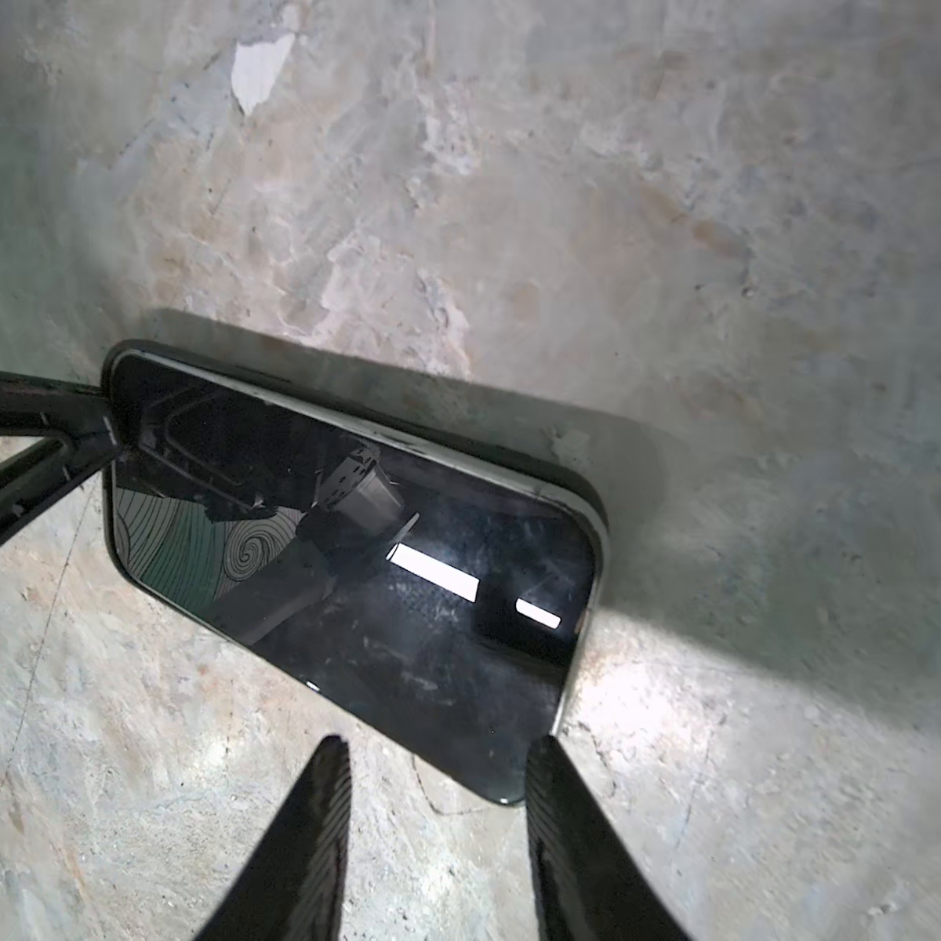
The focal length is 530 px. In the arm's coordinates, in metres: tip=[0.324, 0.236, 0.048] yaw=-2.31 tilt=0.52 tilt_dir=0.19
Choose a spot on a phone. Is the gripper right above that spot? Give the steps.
Phone: pixel (395, 563)
Where the gripper would land: (487, 671)
Error right in the picture ≈ -0.022 m
Error up in the picture ≈ 0.022 m
Picture right, in the arm's axes = (cos(yaw), sin(yaw)) = (cos(-2.31), sin(-2.31)) = (-0.674, -0.739)
Picture up, in the arm's axes = (-sin(yaw), cos(yaw)) = (0.739, -0.674)
Move = error right × picture right + error up × picture up = -0.022 × (-0.674, -0.739) + 0.022 × (0.739, -0.674) = (0.031, 0.001) m
Target = tip + move = (0.324, 0.236) + (0.031, 0.001) = (0.355, 0.237) m
Distance to move = √(0.031² + 0.001²) = 0.031 m
Lined up (within 0.02 m)? 0.031 ≥ 0.02, so no
